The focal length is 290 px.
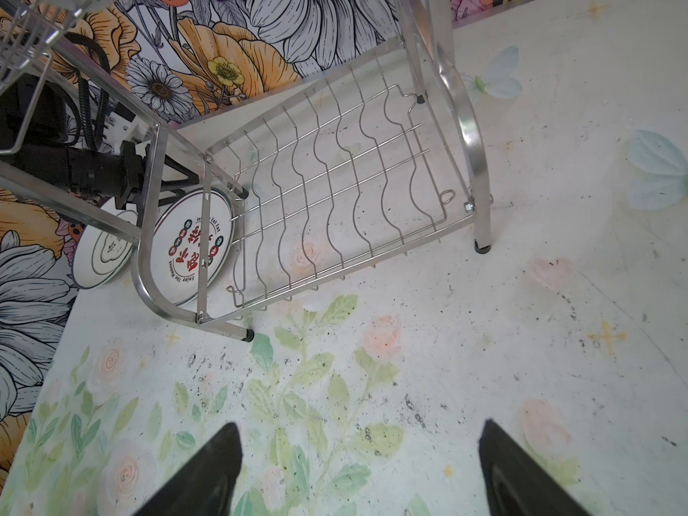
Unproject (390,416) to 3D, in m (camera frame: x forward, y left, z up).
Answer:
(0.279, -0.047, -0.147)

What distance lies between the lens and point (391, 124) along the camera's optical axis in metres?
0.405

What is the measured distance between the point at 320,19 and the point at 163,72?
33.0 cm

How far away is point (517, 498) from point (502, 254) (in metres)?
0.258

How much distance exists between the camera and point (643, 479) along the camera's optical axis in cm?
19.3

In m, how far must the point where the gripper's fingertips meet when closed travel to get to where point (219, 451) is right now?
0.042

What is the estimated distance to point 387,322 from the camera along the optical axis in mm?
312

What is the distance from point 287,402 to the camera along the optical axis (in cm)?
32.8

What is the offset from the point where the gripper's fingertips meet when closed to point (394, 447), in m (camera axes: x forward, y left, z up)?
(0.175, -0.043, -0.115)

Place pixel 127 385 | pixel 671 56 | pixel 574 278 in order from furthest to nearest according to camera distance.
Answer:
pixel 127 385, pixel 671 56, pixel 574 278

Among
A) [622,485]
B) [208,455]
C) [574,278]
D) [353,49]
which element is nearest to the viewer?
[208,455]

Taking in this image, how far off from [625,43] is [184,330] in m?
0.641

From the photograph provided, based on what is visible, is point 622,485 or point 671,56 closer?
point 622,485

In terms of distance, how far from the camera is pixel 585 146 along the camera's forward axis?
0.289 meters

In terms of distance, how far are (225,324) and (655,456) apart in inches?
15.92

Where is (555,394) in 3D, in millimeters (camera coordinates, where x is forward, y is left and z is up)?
(231, -180, -108)

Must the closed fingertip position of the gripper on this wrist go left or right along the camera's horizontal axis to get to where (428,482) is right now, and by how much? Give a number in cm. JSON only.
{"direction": "right", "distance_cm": 7.0}

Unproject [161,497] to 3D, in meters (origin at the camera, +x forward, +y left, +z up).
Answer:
(0.065, 0.041, -0.050)

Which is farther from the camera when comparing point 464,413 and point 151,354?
point 151,354

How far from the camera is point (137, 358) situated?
17.82 inches

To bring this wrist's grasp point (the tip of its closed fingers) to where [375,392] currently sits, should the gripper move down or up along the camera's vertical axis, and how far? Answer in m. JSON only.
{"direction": "down", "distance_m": 0.076}

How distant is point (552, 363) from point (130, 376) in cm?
54.8

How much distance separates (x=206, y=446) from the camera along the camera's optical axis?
0.264 ft

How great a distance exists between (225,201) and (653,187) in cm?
53.5

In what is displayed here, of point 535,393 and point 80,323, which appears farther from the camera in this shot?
point 80,323

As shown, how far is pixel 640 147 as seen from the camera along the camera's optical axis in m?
0.268

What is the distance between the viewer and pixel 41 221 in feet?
1.944
